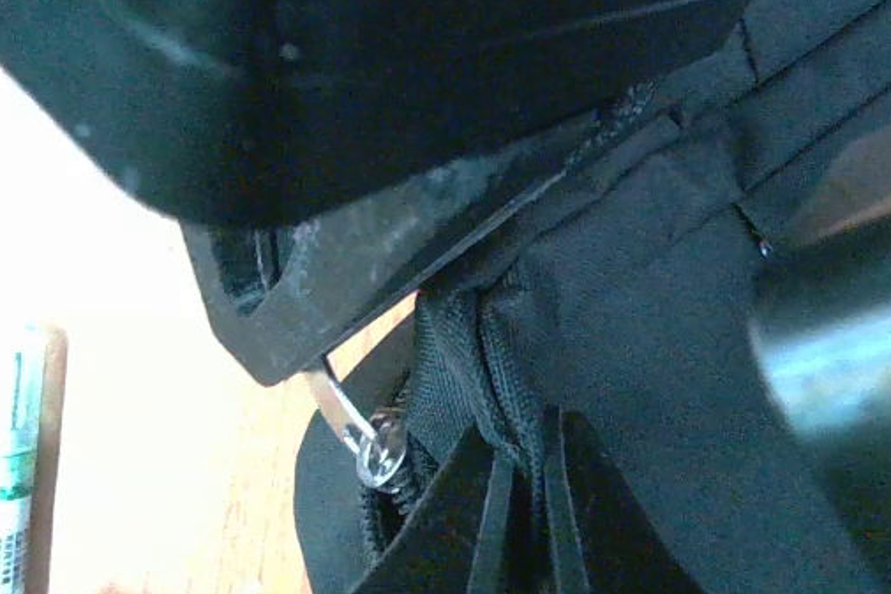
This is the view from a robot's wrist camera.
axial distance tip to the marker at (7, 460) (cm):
5.2
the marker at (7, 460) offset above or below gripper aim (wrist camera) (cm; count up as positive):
-6.0
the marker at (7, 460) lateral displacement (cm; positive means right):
-12.9
